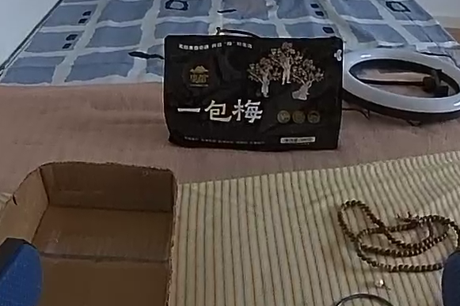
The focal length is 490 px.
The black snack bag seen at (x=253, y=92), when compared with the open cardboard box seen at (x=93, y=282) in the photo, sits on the right.
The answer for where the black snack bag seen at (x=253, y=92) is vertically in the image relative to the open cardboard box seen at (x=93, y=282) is up.
